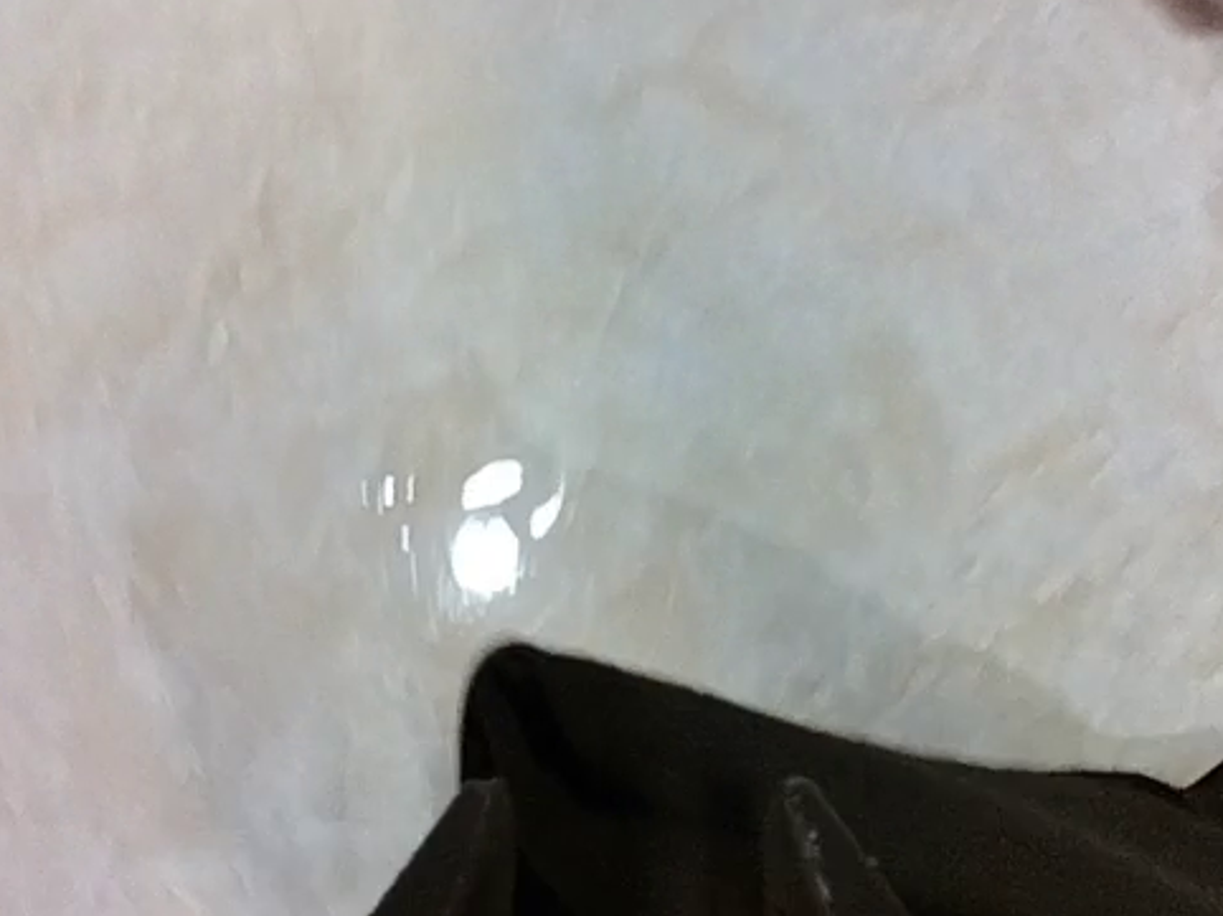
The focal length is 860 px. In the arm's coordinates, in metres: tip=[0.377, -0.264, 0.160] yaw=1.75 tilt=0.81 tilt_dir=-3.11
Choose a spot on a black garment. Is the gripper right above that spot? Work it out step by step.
Black garment: pixel (645, 833)
Going straight down, the gripper lands at: (555, 748)
Error right in the image ≈ 0.027 m
Error up in the image ≈ -0.026 m
Image right, in the arm's axes = (cos(yaw), sin(yaw)) = (cos(1.75), sin(1.75)) = (-0.178, 0.984)
Image up, in the arm's axes = (-sin(yaw), cos(yaw)) = (-0.984, -0.178)
Move = error right × image right + error up × image up = 0.027 × (-0.178, 0.984) + (-0.026) × (-0.984, -0.178) = (0.021, 0.031) m
New position = tip + move = (0.377, -0.264) + (0.021, 0.031) = (0.398, -0.233) m
Distance to move = √(0.021² + 0.031²) = 0.037 m
Lined up (within 0.02 m)? 0.037 ≥ 0.02, so no
